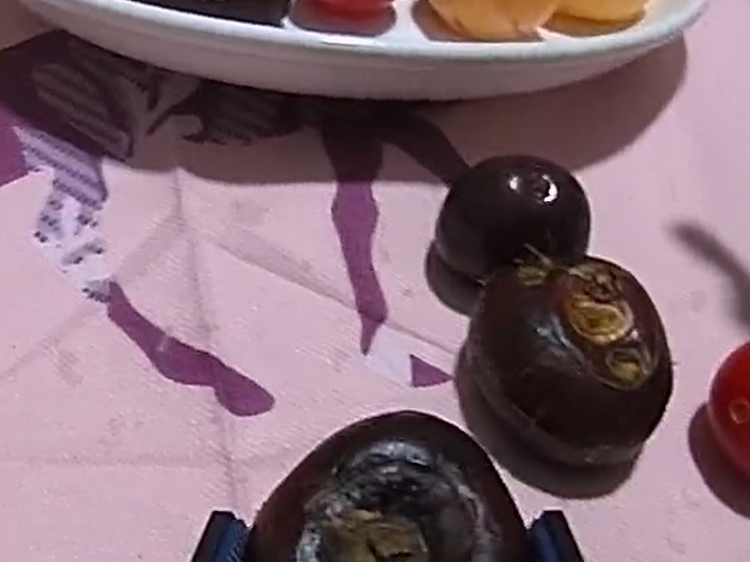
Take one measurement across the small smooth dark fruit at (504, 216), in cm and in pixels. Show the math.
Physical span: about 3.3 cm
Opposite edges: (433, 240), (583, 191)
Apparent span = sqrt((583 - 433)^2 + (240 - 191)^2) = 158 px
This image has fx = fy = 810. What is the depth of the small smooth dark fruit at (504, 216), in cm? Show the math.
Distance from the camera = focal length * physical span / apparent span = 810 * 3.3 / 158 = 16.9 cm
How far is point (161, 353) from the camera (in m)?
0.151
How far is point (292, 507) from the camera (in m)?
0.114
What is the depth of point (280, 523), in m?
0.113
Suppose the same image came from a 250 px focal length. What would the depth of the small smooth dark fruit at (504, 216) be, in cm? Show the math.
Distance from the camera = focal length * physical span / apparent span = 250 * 3.3 / 158 = 5.2 cm
